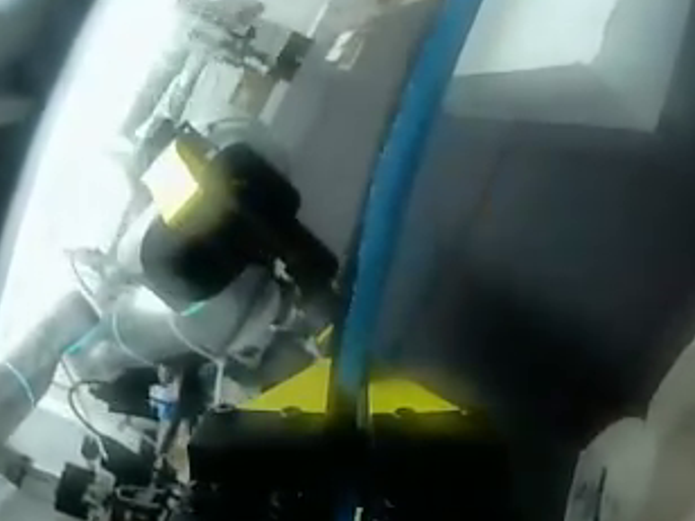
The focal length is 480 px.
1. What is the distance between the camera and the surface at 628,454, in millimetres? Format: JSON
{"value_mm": 165}
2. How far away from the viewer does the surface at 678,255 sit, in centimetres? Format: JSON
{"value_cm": 29.8}
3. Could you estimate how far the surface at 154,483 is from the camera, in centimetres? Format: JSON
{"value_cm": 231.6}
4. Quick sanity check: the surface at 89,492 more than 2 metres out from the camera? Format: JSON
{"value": true}
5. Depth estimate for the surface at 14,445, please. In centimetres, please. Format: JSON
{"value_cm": 402.9}
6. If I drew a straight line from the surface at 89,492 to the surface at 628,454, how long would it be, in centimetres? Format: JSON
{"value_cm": 495.8}
